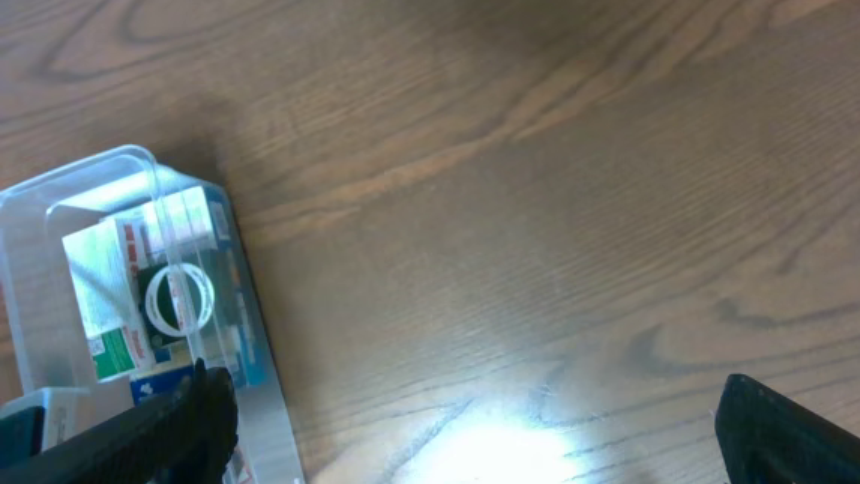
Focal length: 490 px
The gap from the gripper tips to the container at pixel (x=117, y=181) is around 400 mm.
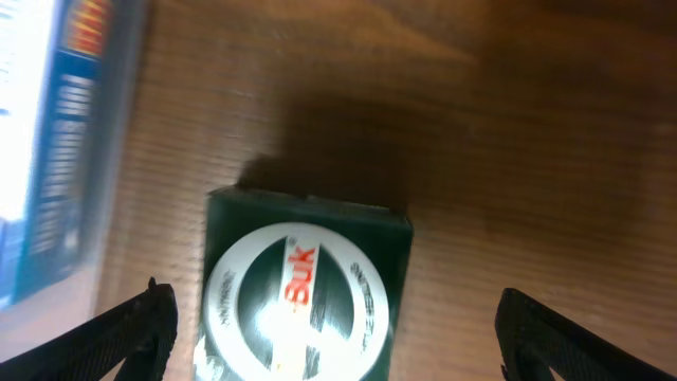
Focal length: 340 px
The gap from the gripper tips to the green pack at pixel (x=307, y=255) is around 18 mm.
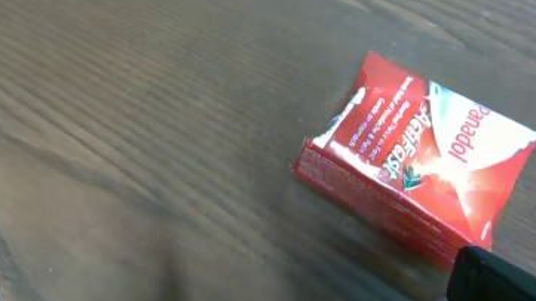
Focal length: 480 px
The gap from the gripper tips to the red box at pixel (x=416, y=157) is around 139 mm.
